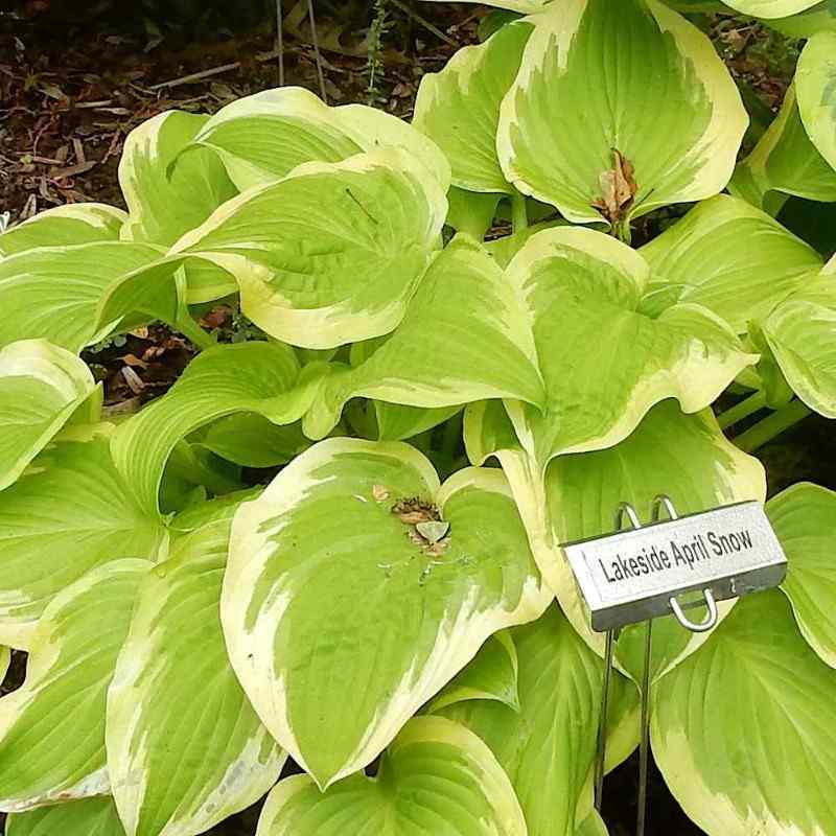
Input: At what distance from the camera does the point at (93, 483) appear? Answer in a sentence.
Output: Along the camera's viewing axis, the point at (93, 483) is 0.842 metres out.
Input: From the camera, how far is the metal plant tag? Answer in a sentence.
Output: In camera coordinates, the metal plant tag has a depth of 0.632 metres.
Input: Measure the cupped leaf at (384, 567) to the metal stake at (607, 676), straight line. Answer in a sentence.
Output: The 3D distance between the cupped leaf at (384, 567) and the metal stake at (607, 676) comes to 0.115 metres.
